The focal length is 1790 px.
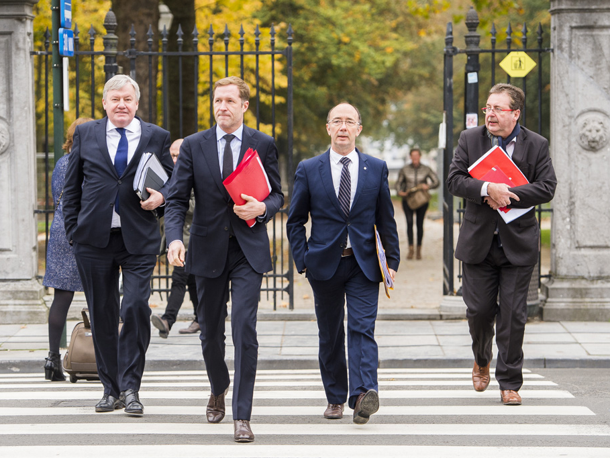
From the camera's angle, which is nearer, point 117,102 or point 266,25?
point 117,102

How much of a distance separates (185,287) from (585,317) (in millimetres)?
4239

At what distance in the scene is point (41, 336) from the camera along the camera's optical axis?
1731 cm

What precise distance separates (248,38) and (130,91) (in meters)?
28.1

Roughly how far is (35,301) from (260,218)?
905 centimetres

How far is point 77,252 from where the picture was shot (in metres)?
11.4

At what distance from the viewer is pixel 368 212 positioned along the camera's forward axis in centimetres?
1082

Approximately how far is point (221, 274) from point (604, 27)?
9162mm

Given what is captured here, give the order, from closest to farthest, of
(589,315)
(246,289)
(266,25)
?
1. (246,289)
2. (589,315)
3. (266,25)

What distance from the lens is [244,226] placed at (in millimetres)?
10482

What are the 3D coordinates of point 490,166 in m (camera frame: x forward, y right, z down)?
(11.94, 1.24, -0.42)

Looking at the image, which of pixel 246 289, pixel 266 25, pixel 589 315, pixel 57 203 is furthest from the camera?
pixel 266 25

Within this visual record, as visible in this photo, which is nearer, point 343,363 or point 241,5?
point 343,363

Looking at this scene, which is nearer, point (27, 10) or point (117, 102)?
point (117, 102)

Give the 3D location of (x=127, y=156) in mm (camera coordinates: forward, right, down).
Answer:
(11407, -1133, -460)

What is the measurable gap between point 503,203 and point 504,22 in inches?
1826

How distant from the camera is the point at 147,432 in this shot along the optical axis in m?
10.4

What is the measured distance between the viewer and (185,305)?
22.1m

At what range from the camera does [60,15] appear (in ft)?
53.1

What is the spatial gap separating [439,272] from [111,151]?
18.7m

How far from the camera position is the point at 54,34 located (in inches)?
640

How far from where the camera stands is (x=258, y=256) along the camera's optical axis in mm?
10420

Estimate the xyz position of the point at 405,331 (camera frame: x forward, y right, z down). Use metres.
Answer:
(17.87, 1.00, 1.02)
